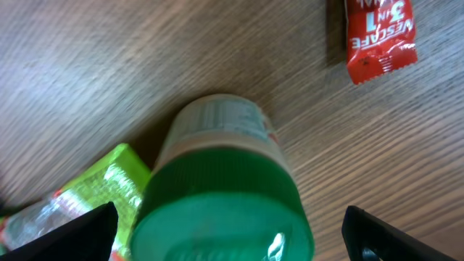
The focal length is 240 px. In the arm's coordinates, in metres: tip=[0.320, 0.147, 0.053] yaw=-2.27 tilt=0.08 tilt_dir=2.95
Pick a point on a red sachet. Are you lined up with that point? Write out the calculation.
Red sachet: at (380, 46)
Where the gripper would land: (226, 133)
Gap right in the image ~ 0.077 m
Gap up in the image ~ 0.057 m
Image right, in the arm's axes = (cos(yaw), sin(yaw)) = (cos(-2.27), sin(-2.27)) = (-0.644, -0.765)
Image up, in the arm's axes = (-sin(yaw), cos(yaw)) = (0.765, -0.644)
Move = gap right * image right + gap up * image up = 0.077 * (-0.644, -0.765) + 0.057 * (0.765, -0.644) = (-0.006, -0.096) m
Target = tip + move = (0.320, 0.147) + (-0.006, -0.096) = (0.314, 0.051) m
Length of the move = sqrt((-0.006)**2 + (-0.096)**2) = 0.096 m
Lined up (within 0.02 m)? 0.096 >= 0.02, so no
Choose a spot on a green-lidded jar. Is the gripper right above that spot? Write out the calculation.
Green-lidded jar: at (221, 213)
Where the gripper would land: (226, 133)
Gap right in the image ~ -0.003 m
Gap up in the image ~ 0.019 m, ignoring height (the point only appears below the landing spot because of the viewpoint)
Image right, in the arm's axes = (cos(yaw), sin(yaw)) = (cos(-2.27), sin(-2.27)) = (-0.644, -0.765)
Image up, in the arm's axes = (-sin(yaw), cos(yaw)) = (0.765, -0.644)
Move = gap right * image right + gap up * image up = -0.003 * (-0.644, -0.765) + 0.019 * (0.765, -0.644) = (0.016, -0.010) m
Target = tip + move = (0.320, 0.147) + (0.016, -0.010) = (0.336, 0.137) m
Length of the move = sqrt(0.016**2 + (-0.010)**2) = 0.019 m
Lined up (within 0.02 m)? 0.019 < 0.02, so yes
